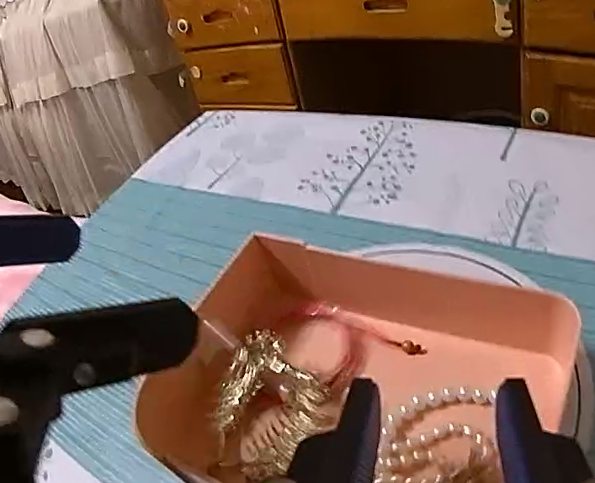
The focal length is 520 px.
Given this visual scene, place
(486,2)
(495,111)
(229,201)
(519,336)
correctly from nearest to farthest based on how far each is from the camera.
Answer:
(519,336)
(229,201)
(486,2)
(495,111)

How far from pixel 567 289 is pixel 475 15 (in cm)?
68.6

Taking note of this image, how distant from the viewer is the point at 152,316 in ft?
0.406

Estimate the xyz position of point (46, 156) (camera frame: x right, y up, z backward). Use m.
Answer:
(-0.909, 0.297, -1.666)

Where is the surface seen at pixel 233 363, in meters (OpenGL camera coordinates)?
(-0.035, -0.062, -0.265)

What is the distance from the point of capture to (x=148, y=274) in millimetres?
369

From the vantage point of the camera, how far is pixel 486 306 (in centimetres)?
22.3

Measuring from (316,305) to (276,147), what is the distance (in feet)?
0.679

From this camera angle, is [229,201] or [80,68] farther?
[80,68]

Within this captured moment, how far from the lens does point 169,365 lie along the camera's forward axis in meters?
0.130

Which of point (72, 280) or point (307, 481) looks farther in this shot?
point (72, 280)

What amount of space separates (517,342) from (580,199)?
134 millimetres

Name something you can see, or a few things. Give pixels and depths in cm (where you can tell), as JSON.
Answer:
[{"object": "lace-draped bed", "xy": [65, 34]}, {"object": "wooden dresser", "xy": [452, 16], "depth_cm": 80.7}]

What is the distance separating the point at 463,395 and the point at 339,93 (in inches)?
42.30

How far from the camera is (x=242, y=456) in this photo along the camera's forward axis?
23.4cm

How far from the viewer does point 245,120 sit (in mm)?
517

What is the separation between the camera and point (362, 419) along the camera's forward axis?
0.102 m

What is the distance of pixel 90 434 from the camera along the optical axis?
0.902 feet
